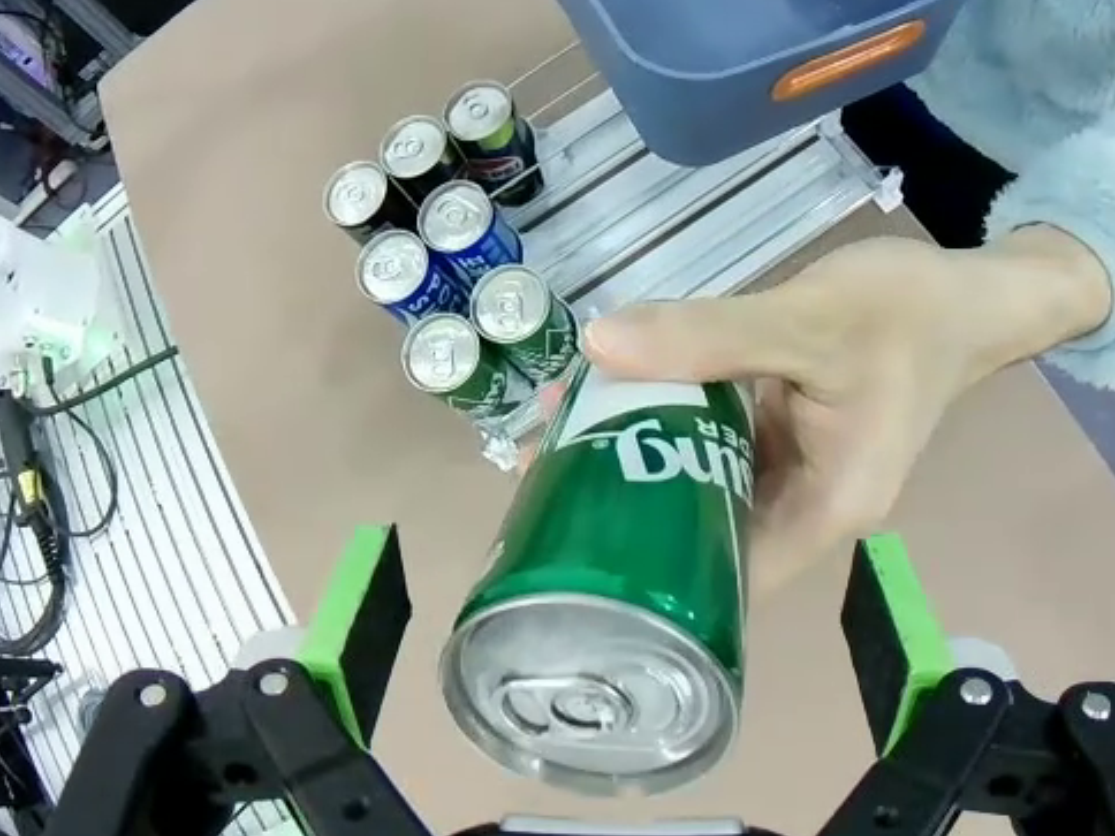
The real-world width of the green can at <461, 369> is close to 5cm.
The green can at <461, 369> has a depth from the camera of 51cm.
